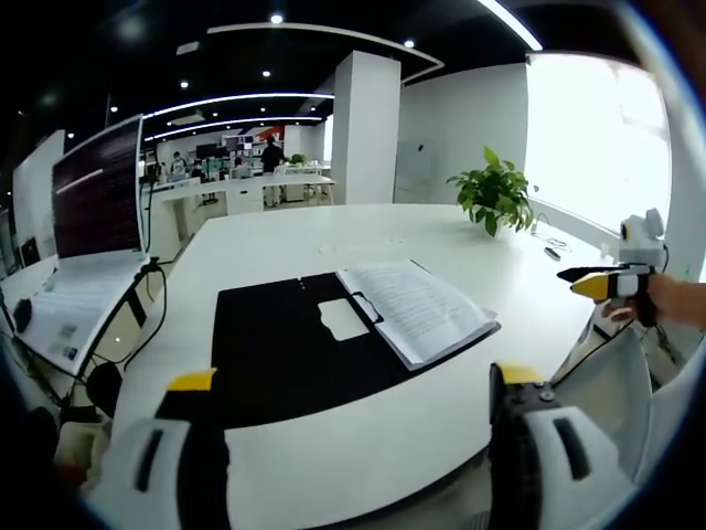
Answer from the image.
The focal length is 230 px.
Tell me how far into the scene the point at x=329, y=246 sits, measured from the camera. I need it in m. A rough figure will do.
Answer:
0.69 m
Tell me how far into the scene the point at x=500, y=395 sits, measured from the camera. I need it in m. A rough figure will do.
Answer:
0.07 m
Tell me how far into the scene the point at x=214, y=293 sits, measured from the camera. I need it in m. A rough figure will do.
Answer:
0.44 m
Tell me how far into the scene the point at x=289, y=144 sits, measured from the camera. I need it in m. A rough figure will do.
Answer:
6.24 m
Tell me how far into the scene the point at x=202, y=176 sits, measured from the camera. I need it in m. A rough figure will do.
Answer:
4.49 m
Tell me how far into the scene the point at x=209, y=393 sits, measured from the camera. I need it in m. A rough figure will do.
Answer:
0.07 m
